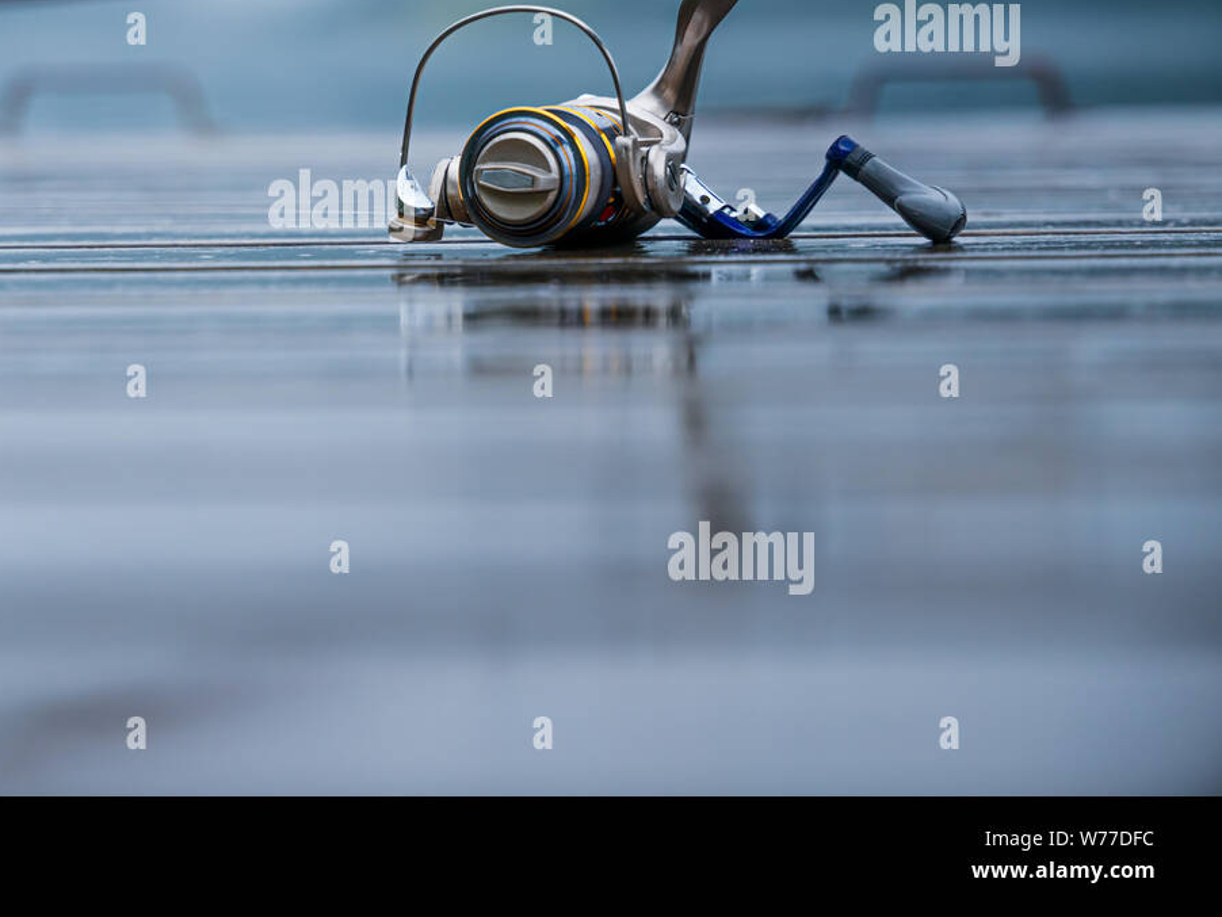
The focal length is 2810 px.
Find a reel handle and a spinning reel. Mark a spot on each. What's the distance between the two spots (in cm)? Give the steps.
Reel handle: pixel (904, 194), depth: about 83.2 cm
Spinning reel: pixel (623, 156), depth: about 80.4 cm
Gap in the image plane: about 8.6 cm
Depth gap = 83.2 - 80.4 = 2.8 cm
Straight-line distance = sqrt(gap in the image plane^2 + depth gap^2) = sqrt(8.6^2 + 2.8^2) = 9.0 cm
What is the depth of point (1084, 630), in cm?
47.8
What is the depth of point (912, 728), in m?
0.460
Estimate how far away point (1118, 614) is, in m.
0.482
